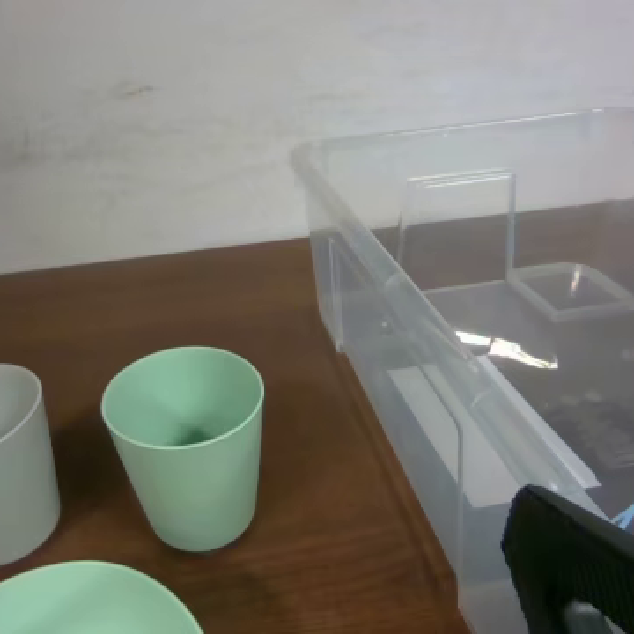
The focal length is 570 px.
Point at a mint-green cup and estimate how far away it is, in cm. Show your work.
Position in the image: (185, 397)
Endpoints: (183, 347), (183, 548)
Size in the image = 548 − 347 = 201 px
Physical size ≈ 10.1 cm
Distance from the camera = focal length × physical size / size in the image = 570 × 10.1 / 201 = 28.6 cm
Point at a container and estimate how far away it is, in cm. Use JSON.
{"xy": [557, 252], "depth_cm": 45.7}
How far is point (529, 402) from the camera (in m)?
0.352
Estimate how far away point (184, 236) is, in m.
0.626
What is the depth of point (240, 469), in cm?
26.1
